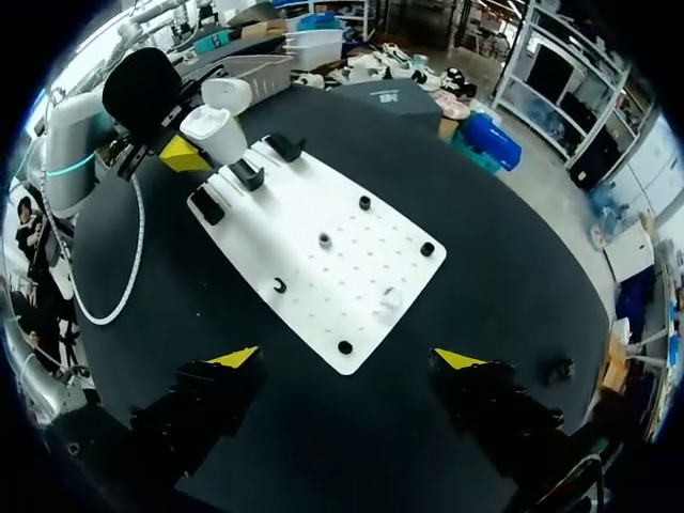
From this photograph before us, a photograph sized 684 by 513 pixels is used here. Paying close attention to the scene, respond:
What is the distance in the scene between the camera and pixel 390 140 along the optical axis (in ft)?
0.953

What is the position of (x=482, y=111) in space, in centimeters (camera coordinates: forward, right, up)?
(101.0, 89.0, 102.9)

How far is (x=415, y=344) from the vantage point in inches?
7.58

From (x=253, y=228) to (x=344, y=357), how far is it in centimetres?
16.1

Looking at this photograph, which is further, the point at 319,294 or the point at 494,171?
the point at 494,171

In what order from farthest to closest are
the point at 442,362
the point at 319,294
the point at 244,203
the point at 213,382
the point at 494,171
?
the point at 494,171 > the point at 244,203 > the point at 319,294 > the point at 442,362 > the point at 213,382

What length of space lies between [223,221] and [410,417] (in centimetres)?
28.4

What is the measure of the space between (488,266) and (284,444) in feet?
0.928

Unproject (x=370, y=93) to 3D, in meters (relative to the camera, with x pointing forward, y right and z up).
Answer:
(0.542, 0.073, 0.541)

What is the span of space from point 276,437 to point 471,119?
138.4 centimetres

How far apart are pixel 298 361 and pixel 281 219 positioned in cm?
14.4

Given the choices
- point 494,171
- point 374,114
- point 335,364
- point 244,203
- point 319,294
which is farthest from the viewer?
point 494,171

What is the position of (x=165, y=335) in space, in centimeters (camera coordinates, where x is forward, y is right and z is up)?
(18.9, -20.9, -7.7)

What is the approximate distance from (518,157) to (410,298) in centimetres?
121.2

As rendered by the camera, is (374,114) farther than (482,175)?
Yes

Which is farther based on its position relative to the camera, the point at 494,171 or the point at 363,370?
the point at 494,171

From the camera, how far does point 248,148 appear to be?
0.950 feet

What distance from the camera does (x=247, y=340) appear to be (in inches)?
7.58

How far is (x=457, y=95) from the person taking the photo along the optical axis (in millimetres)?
759

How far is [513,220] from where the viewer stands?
246 millimetres

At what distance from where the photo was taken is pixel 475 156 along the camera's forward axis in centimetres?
92.3

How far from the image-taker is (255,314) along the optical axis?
0.201 meters

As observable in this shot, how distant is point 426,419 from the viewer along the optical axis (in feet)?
0.546
